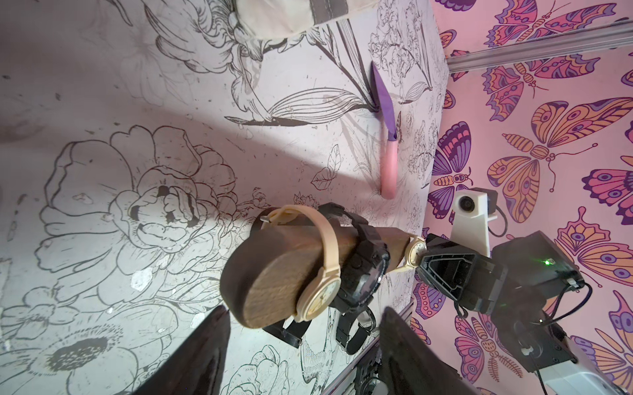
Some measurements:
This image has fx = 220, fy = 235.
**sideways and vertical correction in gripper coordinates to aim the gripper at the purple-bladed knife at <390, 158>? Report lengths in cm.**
right by 14.0 cm / down by 3.0 cm

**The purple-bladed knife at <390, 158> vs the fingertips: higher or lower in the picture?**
higher

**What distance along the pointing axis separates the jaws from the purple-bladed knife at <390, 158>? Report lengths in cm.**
29.3 cm

